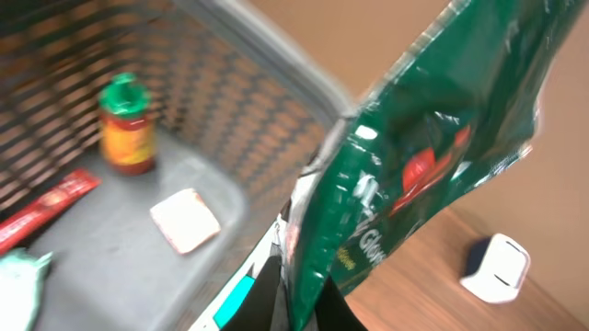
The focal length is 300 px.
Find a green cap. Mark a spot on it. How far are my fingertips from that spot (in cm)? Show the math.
Where the fingertips would meet: pixel (292, 271), depth ≈ 9.5 cm
Green cap: pixel (125, 97), depth ≈ 29.0 cm
Ahead = object depth − fingertip depth = 29.0 − 9.5 = 19.5 cm
Right of the fingertips ≈ -16.5 cm
Down from the fingertips ≈ -10.1 cm
Distance = √(ahead² + right² + down²) = √(19.5² + (-16.5)² + (-10.1)²) = 27.5 cm
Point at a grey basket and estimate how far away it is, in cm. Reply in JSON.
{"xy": [248, 107], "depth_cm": 34.4}
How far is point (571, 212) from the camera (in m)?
0.571
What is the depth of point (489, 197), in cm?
64.5
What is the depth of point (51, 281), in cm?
33.6
